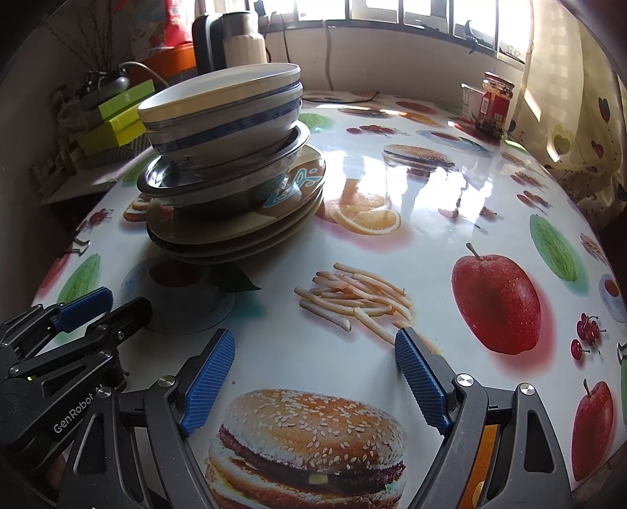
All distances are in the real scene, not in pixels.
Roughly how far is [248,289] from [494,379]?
0.522 feet

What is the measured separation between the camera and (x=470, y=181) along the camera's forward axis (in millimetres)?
216

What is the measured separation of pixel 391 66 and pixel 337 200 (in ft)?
1.874

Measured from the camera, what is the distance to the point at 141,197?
0.236m

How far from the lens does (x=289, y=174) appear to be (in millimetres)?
178

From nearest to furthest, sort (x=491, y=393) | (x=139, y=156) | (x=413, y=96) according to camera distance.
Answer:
1. (x=491, y=393)
2. (x=139, y=156)
3. (x=413, y=96)

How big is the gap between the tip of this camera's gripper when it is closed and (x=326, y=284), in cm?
3.1

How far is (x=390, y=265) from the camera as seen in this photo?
15.0 centimetres

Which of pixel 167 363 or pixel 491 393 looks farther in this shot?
pixel 167 363

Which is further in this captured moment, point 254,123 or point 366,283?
point 366,283

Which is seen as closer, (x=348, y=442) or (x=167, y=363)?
(x=348, y=442)

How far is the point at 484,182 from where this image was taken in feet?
0.707

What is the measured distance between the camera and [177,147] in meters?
0.103

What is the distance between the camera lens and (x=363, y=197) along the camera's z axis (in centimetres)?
19.6

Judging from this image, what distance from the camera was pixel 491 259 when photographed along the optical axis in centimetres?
14.8

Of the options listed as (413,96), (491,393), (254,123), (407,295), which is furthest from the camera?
(413,96)

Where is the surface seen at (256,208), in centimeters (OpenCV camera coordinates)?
(-3.4, -3.5, 14.2)

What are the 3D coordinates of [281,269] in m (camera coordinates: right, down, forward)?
(-0.020, 0.002, 0.153)

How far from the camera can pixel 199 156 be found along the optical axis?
0.112m

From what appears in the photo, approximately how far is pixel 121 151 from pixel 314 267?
50.1cm

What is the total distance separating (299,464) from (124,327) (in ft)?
0.385

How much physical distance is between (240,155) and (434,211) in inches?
6.16

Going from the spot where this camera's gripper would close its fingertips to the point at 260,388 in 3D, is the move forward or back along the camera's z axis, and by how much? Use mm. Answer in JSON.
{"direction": "back", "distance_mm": 22}

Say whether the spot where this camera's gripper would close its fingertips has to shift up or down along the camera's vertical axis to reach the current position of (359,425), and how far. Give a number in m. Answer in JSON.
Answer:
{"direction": "down", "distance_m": 0.038}

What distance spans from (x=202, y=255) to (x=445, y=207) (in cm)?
19.6

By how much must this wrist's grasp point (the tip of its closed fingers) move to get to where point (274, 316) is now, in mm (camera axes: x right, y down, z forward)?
(-23, -8, 4)

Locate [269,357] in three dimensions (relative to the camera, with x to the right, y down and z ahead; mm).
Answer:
(-23, 48, 118)
